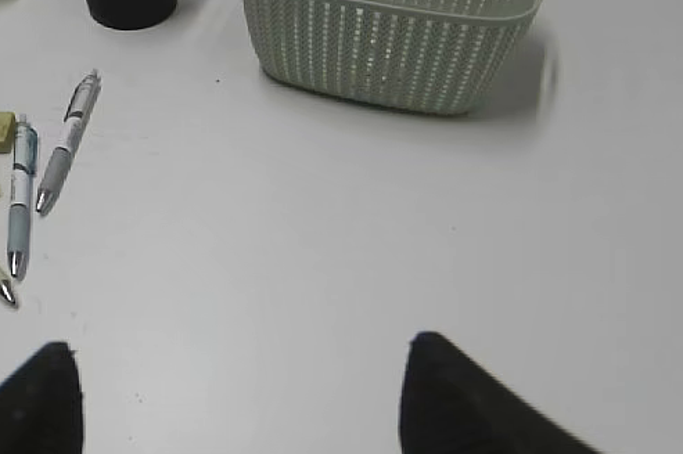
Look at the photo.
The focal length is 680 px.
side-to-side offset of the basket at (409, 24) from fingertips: Roughly 0.111 m right for the basket at (409, 24).
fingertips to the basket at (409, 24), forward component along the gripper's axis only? 0.349 m forward.
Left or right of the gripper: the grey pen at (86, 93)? Hmm, left.
